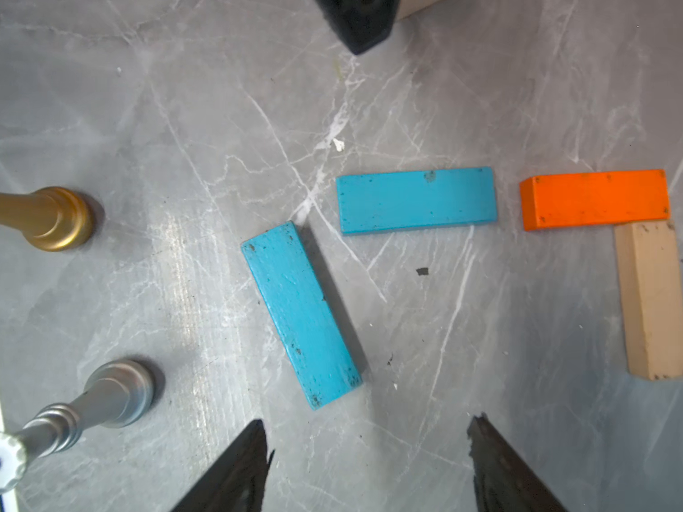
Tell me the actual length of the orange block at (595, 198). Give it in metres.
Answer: 0.092 metres.
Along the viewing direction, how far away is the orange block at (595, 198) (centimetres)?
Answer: 18.0 centimetres.
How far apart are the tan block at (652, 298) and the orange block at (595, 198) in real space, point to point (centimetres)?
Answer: 6.6 centimetres.
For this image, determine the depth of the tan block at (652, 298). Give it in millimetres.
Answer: 181 millimetres.
